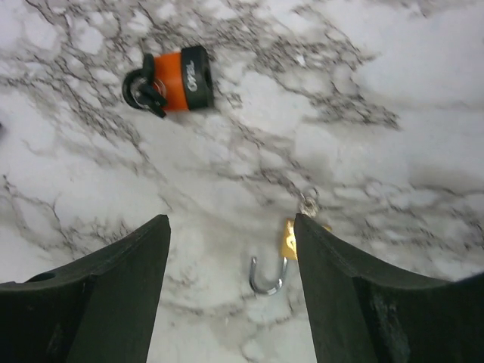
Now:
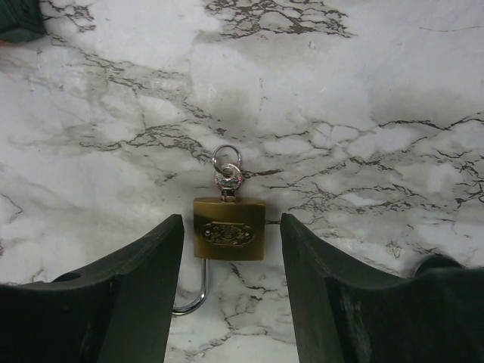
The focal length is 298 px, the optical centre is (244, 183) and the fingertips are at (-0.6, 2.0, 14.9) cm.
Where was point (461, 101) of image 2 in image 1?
[473, 180]
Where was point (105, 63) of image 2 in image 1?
[243, 127]
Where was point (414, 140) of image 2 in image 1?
[436, 200]
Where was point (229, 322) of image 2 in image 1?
[291, 307]
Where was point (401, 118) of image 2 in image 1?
[429, 185]
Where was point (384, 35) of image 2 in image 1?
[423, 131]
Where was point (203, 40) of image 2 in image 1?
[306, 121]
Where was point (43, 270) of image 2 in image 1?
[175, 250]
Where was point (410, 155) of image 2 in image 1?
[433, 210]
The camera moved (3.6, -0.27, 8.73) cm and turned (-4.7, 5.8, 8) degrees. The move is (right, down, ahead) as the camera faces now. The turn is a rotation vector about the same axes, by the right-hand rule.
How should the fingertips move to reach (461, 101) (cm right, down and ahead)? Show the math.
Same point in image 1: (473, 180)
Lens distortion: small
Without the rotation = (473, 180) rotated by (4.7, -5.8, -8) degrees = (426, 129)
Parallax in x = 426 - 461 = -35 px
Pixels from centre = 426 - 244 = 182 px
Depth = (focal length * move right - pixels from centre * move ahead) / parallax = (298 * 3.6 - 182 * 8.73) / (-35) = (1072.8 - 1588.86) / (-35) = -516.06 / (-35) = 14.7 cm
Right of the camera: about 11.0 cm
Down from the camera: about -4.0 cm
Offset = (right, down, depth) - fingertips = (11.0, -4.0, 14.7) - (-0.6, 2.0, 14.9) = (11.6, -6.0, -0.2) cm
Between the fingers? no
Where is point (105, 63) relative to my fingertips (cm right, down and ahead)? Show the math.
Same point in image 1: (243, 127)
Lens distortion: small
Without the rotation = (243, 127) rotated by (4.7, -5.8, -8) degrees = (203, 104)
Parallax in x = 203 - 105 = 98 px
Pixels from centre = 203 - 244 = -41 px
Depth = (focal length * move right - pixels from centre * move ahead) / parallax = (298 * 3.6 - (-41) * 8.73) / 98 = (1072.8 - (-357.93)) / 98 = 1430.73 / 98 = 14.6 cm
Right of the camera: about -6.9 cm
Down from the camera: about -6.0 cm
Offset = (right, down, depth) - fingertips = (-6.9, -6.0, 14.6) - (-0.6, 2.0, 14.9) = (-6.3, -8.0, -0.3) cm
Between the fingers? no
